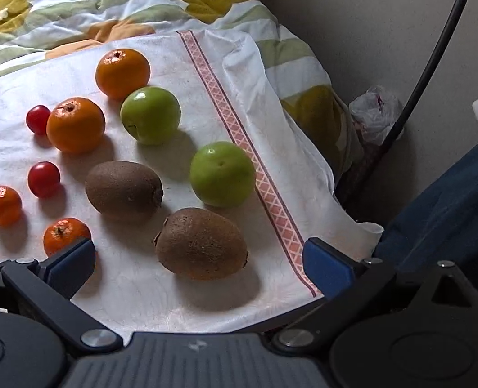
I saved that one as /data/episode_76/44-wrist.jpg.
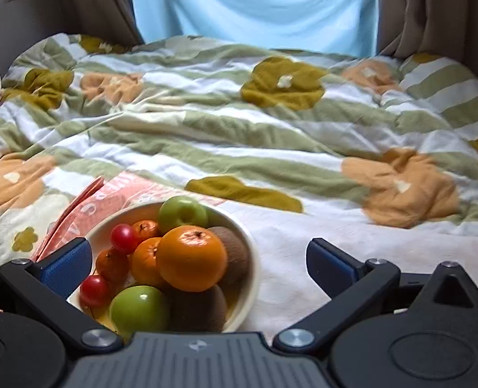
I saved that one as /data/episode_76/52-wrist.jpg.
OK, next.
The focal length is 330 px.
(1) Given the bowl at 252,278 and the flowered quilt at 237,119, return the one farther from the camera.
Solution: flowered quilt
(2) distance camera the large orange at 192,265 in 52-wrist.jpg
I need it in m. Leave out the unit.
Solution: 0.270
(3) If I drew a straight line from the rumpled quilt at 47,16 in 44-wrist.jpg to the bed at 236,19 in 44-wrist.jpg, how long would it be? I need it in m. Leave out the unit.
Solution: 0.533
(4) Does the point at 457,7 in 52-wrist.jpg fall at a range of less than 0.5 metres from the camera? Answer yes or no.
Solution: No.
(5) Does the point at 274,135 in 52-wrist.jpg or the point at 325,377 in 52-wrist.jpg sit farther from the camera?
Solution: point at 274,135 in 52-wrist.jpg
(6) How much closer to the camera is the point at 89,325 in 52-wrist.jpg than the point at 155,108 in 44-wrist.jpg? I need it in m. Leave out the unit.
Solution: 0.222
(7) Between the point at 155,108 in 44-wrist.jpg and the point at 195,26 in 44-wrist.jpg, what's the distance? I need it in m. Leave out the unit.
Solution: 0.580
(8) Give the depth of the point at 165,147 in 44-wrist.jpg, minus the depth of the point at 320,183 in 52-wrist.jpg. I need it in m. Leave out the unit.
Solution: -0.374
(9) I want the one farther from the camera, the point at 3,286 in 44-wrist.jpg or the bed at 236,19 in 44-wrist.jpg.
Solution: bed at 236,19 in 44-wrist.jpg
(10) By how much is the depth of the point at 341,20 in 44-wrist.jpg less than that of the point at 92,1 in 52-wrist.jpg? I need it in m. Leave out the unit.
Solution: 0.453
